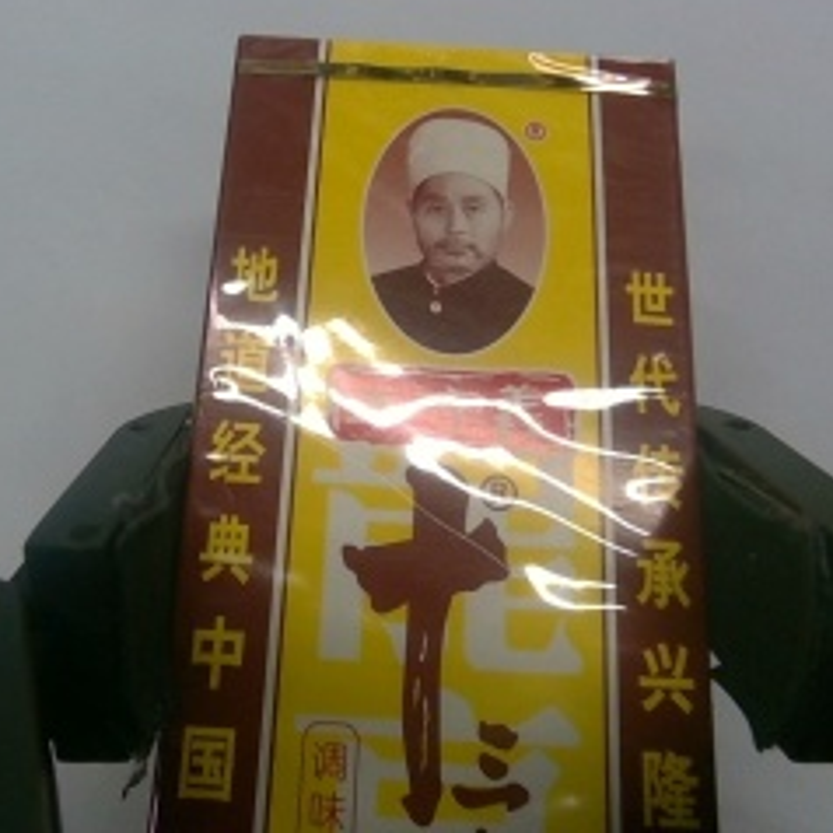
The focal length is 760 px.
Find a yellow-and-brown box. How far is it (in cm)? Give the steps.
Position in the image: (442, 652)
Endpoints: (197, 435), (691, 435)
Apparent span = 691 - 197 = 494 px
Physical span ~ 5.7 cm
Distance = focal length * physical span / apparent span = 760 * 5.7 / 494 = 8.8 cm
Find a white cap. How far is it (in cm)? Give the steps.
Position in the image: (460, 145)
Endpoints: (412, 150), (509, 161)
Apparent span = sqrt((509 - 412)**2 + (161 - 150)**2) = 98 px
Physical span ~ 1.2 cm
Distance = focal length * physical span / apparent span = 760 * 1.2 / 98 = 9.3 cm
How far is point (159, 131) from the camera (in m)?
0.17
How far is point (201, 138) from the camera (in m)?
0.17
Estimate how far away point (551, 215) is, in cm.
9.4
